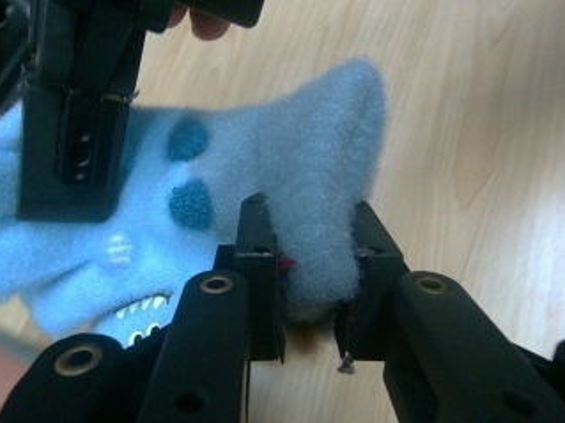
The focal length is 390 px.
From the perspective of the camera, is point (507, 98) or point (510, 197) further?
point (507, 98)

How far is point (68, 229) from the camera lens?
0.378 feet

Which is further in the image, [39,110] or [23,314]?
[23,314]

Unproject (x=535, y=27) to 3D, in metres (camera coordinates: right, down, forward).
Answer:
(0.173, -0.126, 0.269)

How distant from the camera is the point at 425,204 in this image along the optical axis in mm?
242

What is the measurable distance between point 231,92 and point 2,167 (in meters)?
0.249

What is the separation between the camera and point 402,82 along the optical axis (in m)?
0.283

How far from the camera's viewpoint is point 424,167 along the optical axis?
0.253m

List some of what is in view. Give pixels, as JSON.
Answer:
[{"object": "blue plush toy", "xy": [245, 177]}]

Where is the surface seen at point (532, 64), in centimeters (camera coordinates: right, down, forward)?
(16.4, -9.7, 25.9)

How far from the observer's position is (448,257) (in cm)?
22.6

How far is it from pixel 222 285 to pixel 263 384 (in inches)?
7.18

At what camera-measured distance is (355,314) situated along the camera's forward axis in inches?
3.06

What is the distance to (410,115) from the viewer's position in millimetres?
271

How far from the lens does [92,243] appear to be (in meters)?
0.119

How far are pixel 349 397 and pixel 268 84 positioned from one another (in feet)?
0.794

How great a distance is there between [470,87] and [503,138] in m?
0.045

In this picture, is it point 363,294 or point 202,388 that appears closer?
point 202,388
